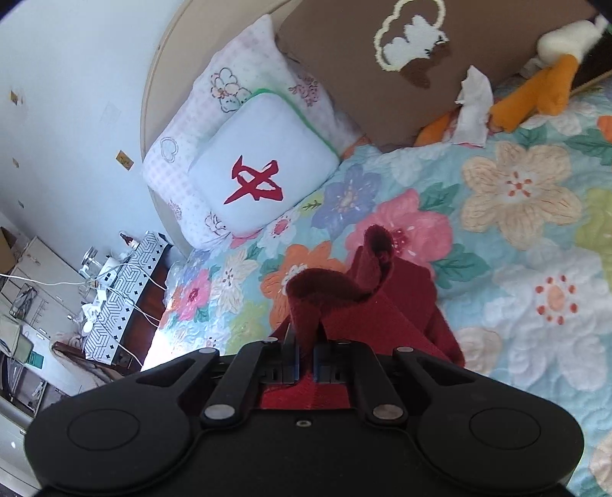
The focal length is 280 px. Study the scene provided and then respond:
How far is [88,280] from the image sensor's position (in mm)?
1201

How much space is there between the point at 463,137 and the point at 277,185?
370 mm

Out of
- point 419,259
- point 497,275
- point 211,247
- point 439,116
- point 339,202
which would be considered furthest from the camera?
point 211,247

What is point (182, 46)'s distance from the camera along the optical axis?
1.638ft

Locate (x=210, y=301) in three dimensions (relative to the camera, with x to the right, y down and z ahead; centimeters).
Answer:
(-22.1, 8.5, 64.9)

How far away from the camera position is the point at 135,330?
1143 mm

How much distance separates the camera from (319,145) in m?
0.530

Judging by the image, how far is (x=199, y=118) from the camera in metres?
0.596

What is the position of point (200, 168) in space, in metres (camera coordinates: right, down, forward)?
(-0.246, -0.232, 0.624)

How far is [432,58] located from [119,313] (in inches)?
55.54

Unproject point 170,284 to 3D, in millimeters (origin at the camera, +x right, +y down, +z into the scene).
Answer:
(-500, 70, 988)

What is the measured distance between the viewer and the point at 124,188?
1.097 meters

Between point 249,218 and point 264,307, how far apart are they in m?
0.246

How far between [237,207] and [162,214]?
0.619 meters

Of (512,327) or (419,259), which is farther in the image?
(419,259)

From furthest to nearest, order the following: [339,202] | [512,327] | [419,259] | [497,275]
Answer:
[339,202] → [419,259] → [497,275] → [512,327]

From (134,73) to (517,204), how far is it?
3.444ft

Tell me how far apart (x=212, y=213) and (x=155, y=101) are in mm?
390

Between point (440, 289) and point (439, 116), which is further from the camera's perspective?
point (439, 116)

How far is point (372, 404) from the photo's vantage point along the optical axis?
0.197ft

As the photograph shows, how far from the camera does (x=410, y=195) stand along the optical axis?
0.375 metres

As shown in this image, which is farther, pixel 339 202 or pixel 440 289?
pixel 339 202

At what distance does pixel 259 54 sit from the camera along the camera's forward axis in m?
0.451
